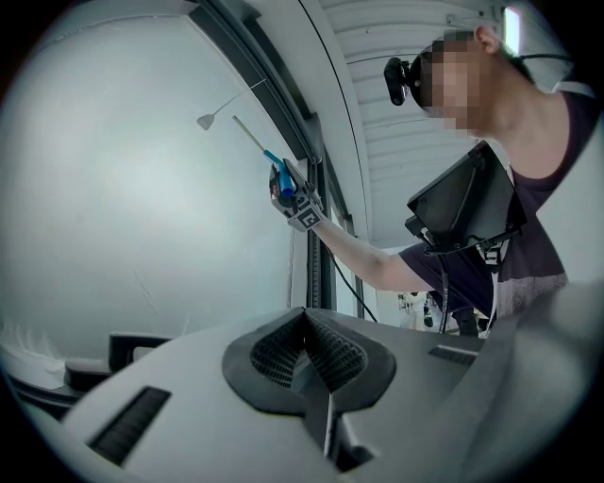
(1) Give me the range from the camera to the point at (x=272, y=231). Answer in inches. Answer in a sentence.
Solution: The camera is separated from the point at (x=272, y=231) by 16.1 inches.
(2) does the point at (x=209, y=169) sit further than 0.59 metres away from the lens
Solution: No
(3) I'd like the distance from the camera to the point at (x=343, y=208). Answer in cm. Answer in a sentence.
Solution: The z-distance from the camera to the point at (x=343, y=208) is 221.7 centimetres.
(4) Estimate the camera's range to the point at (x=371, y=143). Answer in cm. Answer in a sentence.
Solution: Seen from the camera, the point at (x=371, y=143) lies at a depth of 141.6 centimetres.
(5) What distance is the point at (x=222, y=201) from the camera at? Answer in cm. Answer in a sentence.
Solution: The distance from the camera to the point at (x=222, y=201) is 26.4 centimetres.
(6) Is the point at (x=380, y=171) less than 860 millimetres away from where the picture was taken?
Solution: No
